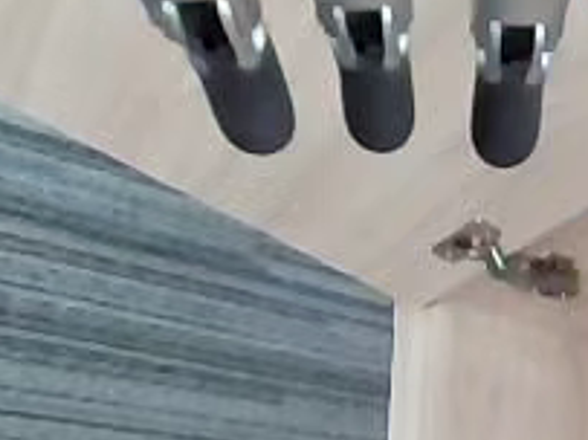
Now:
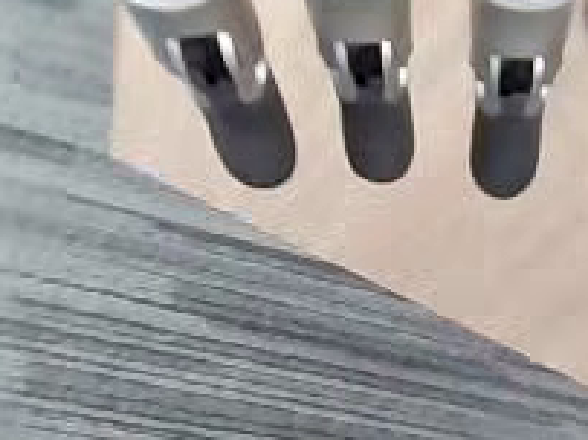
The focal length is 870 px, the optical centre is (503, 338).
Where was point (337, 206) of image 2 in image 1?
[34, 44]
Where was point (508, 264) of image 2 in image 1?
hidden
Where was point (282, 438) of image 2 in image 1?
out of view
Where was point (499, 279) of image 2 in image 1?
hidden
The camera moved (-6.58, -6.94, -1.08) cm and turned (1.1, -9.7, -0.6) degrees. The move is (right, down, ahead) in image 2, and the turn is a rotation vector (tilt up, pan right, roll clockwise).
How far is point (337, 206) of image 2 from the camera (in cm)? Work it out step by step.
Match in image 1: (34, 44)
Lens distortion: small
Corrected for the turn = (34, 44) rotated by (-1.1, 9.7, 0.6) degrees = (215, 79)
Parallax in y = 79 − 206 = -127 px
Pixels from centre = 79 − 338 = -259 px
Depth = (focal length × move down − pixels from centre × move ahead) / parallax = (870 × (-6.94) − (-259) × (-1.08)) / (-127) = (-6037.8 − 279.72) / (-127) = -6317.52 / (-127) = 49.7 cm
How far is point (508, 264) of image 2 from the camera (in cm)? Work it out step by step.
Match in image 1: hidden, so can't triangulate
Depth ≈ 50.8 cm
